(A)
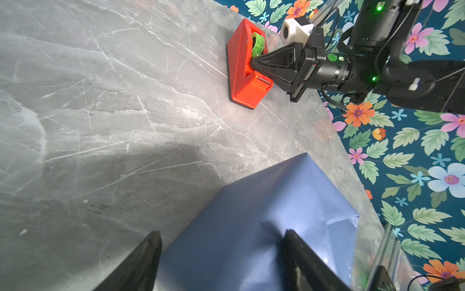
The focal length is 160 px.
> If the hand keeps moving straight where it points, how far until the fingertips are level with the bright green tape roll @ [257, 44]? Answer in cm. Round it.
29
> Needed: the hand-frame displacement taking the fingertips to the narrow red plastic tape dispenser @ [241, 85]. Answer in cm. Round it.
4 to the right; 5 up; 25 forward
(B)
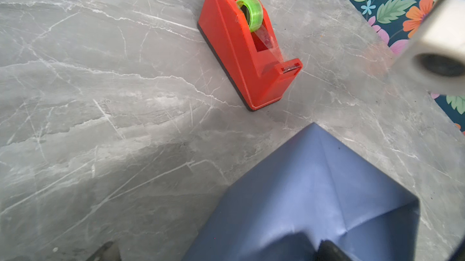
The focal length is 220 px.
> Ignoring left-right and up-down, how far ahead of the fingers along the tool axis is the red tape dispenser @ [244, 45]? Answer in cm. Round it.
22
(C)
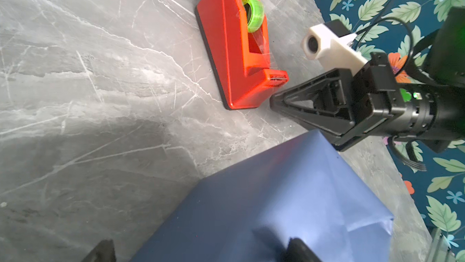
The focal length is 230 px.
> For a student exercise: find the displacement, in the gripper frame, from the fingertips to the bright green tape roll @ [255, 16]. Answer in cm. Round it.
7 to the right; 7 up; 24 forward
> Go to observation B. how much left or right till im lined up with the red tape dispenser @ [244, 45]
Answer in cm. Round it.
3 to the right
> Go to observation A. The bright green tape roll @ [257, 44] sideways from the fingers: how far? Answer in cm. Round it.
7 to the right
